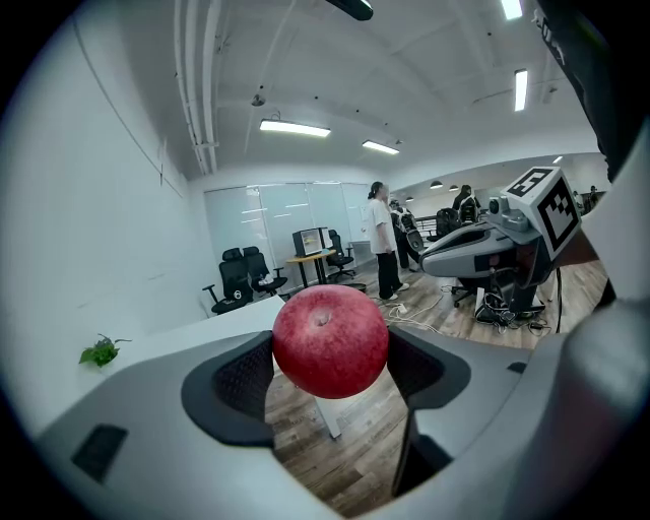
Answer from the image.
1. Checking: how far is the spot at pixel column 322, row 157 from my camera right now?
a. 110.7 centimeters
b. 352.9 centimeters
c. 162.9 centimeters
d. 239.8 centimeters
b.
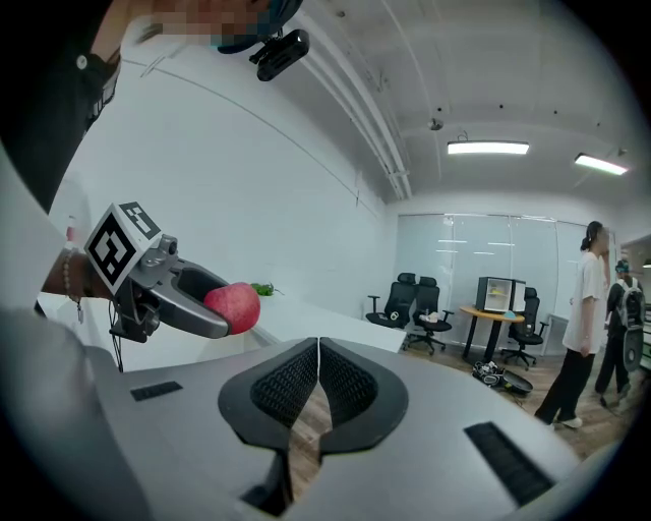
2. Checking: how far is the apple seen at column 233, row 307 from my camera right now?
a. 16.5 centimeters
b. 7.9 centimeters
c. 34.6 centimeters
a.
